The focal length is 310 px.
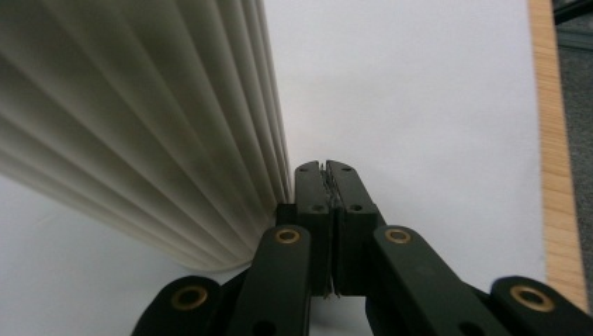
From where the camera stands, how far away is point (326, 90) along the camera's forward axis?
5.52 inches

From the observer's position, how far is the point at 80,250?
112 mm

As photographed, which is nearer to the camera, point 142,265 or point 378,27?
point 142,265

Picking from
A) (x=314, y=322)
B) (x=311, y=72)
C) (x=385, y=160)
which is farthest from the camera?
(x=311, y=72)

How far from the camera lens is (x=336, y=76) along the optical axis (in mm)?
143

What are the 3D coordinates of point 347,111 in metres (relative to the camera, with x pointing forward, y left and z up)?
(0.134, -0.022, 0.025)

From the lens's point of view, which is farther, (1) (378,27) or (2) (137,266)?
(1) (378,27)

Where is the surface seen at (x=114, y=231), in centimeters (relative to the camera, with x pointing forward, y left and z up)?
(11.5, 6.9, -2.4)

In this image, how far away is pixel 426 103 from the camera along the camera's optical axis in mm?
133

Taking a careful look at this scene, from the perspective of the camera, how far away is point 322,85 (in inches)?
5.58

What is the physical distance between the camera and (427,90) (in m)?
0.137

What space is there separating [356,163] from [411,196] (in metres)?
0.024

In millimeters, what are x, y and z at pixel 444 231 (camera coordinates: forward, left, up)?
(108, -53, -22)

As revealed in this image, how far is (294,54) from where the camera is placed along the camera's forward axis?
0.497 ft

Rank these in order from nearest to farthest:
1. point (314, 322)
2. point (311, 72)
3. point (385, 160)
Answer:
point (314, 322) < point (385, 160) < point (311, 72)

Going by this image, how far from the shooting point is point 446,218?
4.33 inches

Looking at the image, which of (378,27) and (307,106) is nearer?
(307,106)

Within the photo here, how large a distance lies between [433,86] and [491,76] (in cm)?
2.7

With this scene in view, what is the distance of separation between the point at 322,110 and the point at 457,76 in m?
0.064

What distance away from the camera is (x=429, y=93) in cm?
13.6

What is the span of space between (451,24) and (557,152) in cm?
7.8

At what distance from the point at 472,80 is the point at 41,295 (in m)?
0.192

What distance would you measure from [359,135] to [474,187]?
0.157 ft
